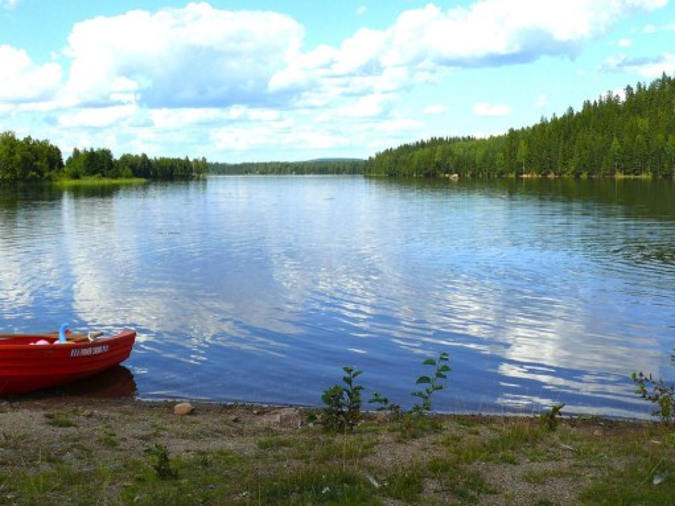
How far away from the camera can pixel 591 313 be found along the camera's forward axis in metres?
29.9

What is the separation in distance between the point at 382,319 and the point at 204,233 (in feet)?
130

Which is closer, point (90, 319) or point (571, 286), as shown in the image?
point (90, 319)

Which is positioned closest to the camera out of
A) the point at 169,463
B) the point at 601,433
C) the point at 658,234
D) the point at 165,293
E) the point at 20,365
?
the point at 169,463

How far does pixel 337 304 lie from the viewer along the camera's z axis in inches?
1277

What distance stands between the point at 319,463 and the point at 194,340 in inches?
612

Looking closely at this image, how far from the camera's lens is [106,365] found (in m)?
22.4

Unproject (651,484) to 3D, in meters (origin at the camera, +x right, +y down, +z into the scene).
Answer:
(4.74, 3.49, 10.81)

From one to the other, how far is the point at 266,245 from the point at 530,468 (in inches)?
1782

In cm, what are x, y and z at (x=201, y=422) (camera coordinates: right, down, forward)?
(-325, 404, 1688)

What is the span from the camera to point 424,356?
23.9 metres

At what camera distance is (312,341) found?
2614 centimetres

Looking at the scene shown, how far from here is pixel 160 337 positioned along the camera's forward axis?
88.9 feet

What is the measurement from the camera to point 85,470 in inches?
458

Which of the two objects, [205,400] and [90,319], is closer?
[205,400]

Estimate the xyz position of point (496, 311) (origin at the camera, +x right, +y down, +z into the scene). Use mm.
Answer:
(6763, 2483, 30435)

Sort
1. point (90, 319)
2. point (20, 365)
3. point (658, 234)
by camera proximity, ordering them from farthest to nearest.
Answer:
point (658, 234) → point (90, 319) → point (20, 365)

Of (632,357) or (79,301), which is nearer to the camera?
(632,357)

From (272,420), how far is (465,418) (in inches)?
188

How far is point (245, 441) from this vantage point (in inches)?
563

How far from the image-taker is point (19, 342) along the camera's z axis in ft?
71.6

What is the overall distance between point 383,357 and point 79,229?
5221 cm

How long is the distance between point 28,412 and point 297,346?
10350 millimetres
